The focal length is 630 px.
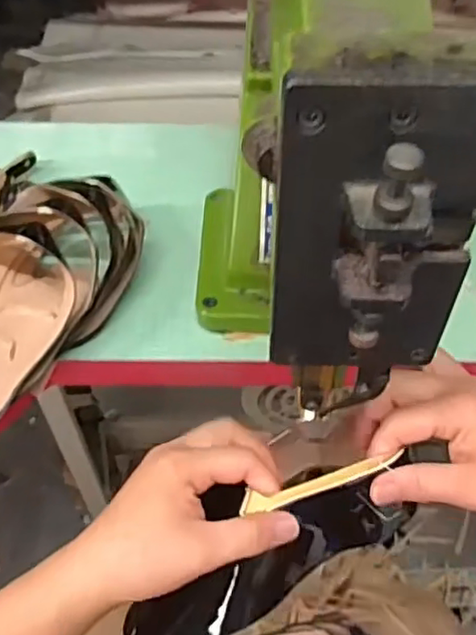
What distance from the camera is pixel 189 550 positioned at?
0.321 metres

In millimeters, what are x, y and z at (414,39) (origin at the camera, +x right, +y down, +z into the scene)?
(57, -90, 199)

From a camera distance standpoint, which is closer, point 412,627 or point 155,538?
point 155,538

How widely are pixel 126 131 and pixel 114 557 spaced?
0.480 metres

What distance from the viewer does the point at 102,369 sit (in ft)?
1.866

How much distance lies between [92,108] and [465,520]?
128.5 centimetres

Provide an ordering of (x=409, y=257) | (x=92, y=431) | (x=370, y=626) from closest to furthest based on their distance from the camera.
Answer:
(x=409, y=257) → (x=370, y=626) → (x=92, y=431)

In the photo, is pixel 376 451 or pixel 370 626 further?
pixel 370 626

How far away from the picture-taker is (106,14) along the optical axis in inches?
75.20

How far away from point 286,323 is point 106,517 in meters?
0.153

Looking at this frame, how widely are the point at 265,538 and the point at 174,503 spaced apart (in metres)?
0.051

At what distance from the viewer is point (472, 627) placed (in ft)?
3.442

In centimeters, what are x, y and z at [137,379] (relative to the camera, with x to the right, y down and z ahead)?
(-9.2, 5.7, 58.5)

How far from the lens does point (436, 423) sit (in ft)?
1.106

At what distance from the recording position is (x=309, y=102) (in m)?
0.191

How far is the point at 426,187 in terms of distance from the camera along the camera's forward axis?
21.3cm

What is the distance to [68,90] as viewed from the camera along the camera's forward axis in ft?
5.269

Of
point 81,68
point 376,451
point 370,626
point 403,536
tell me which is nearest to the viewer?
point 376,451

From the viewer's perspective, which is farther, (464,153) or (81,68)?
(81,68)

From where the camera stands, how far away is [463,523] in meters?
1.198

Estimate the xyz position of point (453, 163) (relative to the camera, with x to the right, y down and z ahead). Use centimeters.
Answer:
(7.2, -5.1, 20.7)

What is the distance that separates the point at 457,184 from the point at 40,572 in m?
0.277

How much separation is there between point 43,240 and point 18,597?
30.7cm
